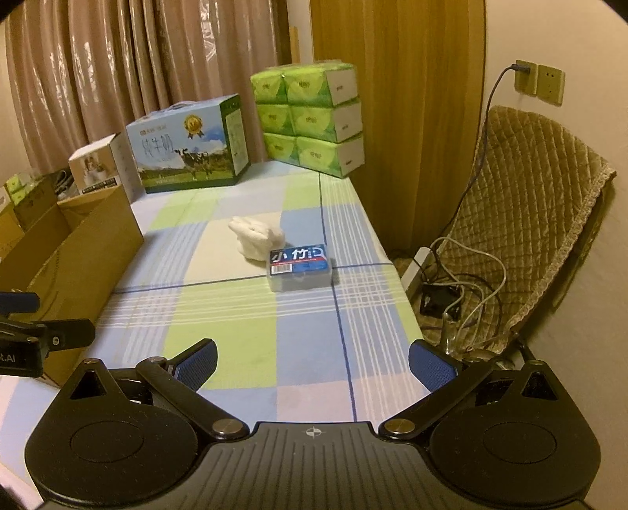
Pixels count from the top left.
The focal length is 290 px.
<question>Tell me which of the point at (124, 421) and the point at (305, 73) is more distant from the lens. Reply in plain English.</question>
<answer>Farther: the point at (305, 73)</answer>
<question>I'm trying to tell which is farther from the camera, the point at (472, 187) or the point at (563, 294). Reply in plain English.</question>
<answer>The point at (472, 187) is the more distant one.</answer>
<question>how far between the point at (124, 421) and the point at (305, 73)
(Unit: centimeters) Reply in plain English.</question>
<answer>Estimated: 62.8 centimetres.</answer>
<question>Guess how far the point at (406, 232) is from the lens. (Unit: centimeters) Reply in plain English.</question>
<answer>The depth is 96.7 centimetres.</answer>
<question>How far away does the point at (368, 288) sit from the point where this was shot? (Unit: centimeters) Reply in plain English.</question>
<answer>That's 38.6 centimetres.</answer>
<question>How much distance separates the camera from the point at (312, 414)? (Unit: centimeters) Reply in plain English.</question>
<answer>I'd say 26.2 centimetres.</answer>
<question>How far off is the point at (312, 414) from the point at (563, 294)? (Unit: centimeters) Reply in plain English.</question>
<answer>I get 65.5 centimetres.</answer>
